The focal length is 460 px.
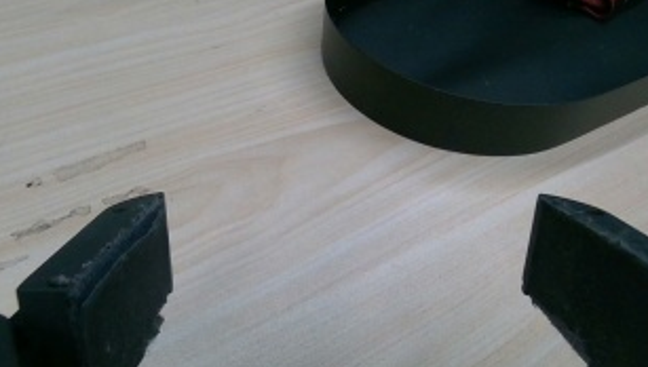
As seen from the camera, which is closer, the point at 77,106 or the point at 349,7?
the point at 77,106

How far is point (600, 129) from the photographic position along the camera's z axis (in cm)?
22.6

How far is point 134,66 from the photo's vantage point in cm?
23.9

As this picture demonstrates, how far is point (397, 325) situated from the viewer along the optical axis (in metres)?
0.156

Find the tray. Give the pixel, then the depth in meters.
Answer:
[497,114], 0.192 meters

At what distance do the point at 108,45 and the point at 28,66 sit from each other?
4.2 cm

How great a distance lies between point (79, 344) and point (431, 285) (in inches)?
5.06

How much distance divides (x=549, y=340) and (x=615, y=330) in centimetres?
8.7

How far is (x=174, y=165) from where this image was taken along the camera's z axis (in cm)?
19.6

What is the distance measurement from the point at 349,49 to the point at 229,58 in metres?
0.073

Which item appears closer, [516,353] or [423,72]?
[516,353]

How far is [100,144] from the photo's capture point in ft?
0.662

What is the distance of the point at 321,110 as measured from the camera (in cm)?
22.4

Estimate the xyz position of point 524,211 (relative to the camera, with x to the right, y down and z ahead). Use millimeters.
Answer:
(82, 12, 191)

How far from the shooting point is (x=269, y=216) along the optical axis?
7.16 inches

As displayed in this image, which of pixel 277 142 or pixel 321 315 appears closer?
pixel 321 315

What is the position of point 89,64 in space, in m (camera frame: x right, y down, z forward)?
(-0.124, -0.063, 0.238)

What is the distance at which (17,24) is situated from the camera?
25.9 cm
